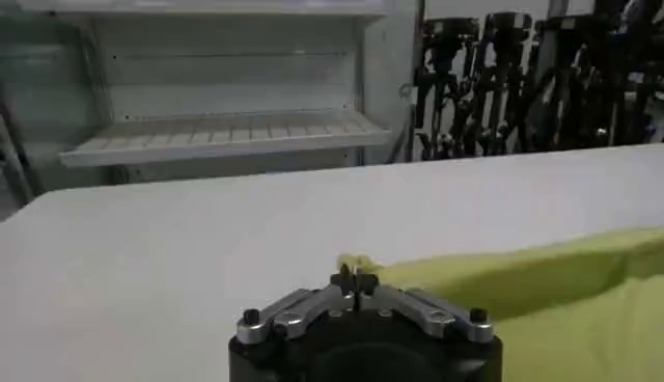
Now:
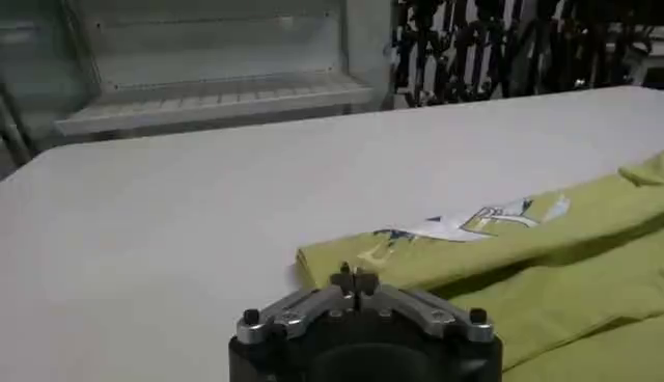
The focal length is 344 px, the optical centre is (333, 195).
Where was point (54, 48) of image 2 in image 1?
[68, 78]
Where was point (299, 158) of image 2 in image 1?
[319, 219]
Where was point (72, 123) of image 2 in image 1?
[76, 155]
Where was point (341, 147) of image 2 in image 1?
[366, 207]
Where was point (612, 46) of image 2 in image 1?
[632, 95]
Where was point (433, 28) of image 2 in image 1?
[451, 72]
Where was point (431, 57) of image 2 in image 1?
[449, 100]
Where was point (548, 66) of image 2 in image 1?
[566, 113]
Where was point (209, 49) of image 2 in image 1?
[223, 83]
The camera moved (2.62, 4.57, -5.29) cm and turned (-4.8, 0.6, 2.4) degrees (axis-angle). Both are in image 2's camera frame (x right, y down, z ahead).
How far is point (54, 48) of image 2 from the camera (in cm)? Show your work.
Same point in image 1: (68, 78)
Lens distortion: small
Without the rotation = (68, 78) rotated by (4.8, -0.6, -2.4) degrees = (48, 56)
Disparity in y = 56 - 48 = 8 px, too small to triangulate
Depth by eye ~ 100.0 cm
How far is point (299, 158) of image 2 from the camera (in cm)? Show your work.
Same point in image 1: (319, 219)
Lens distortion: small
Without the rotation = (319, 219) rotated by (4.8, -0.6, -2.4) degrees = (316, 191)
Disparity in y = 191 - 158 = 33 px
Pixels from centre = 191 - 195 = -4 px
Depth = (focal length * move down - pixels from centre * move ahead) / disparity = (344 * 4.57 - (-4) * (-5.29)) / 33 = (1572.08 - 21.16) / 33 = 1550.92 / 33 = 47.0 cm
